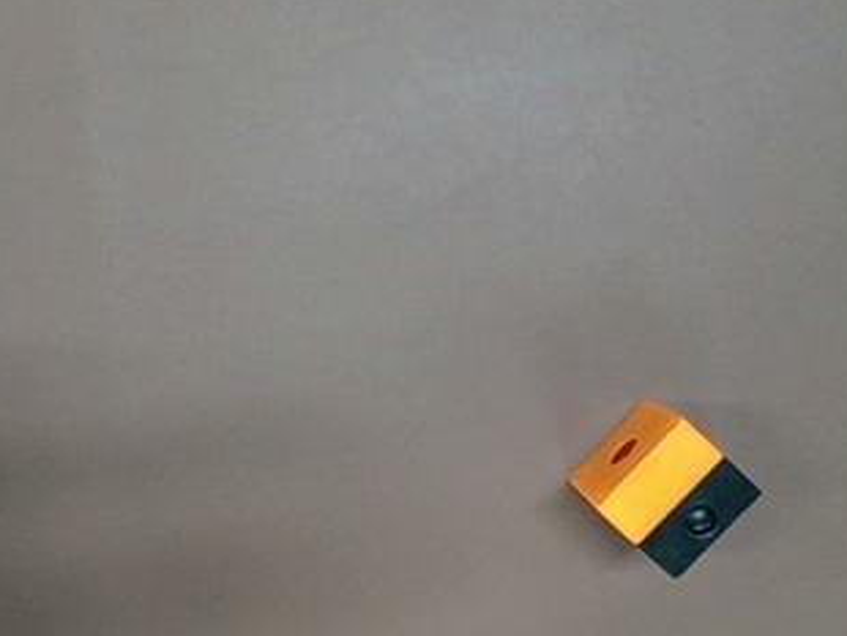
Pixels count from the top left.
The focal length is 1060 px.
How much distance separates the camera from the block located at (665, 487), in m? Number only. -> 0.593
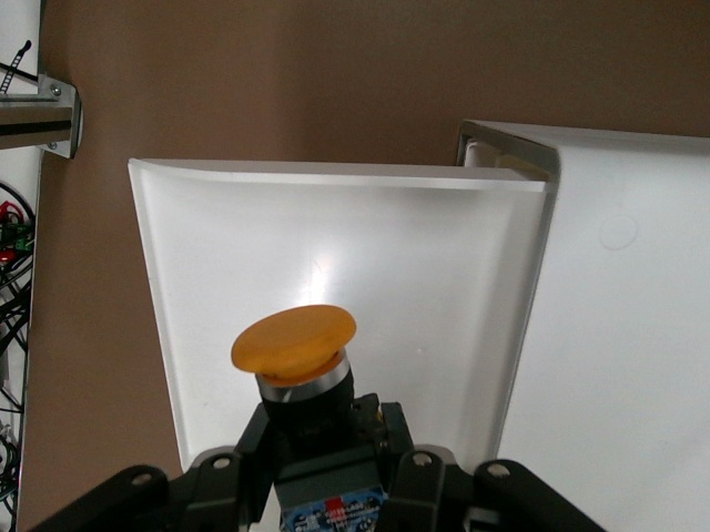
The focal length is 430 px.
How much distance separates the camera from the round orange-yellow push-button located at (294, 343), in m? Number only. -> 0.127
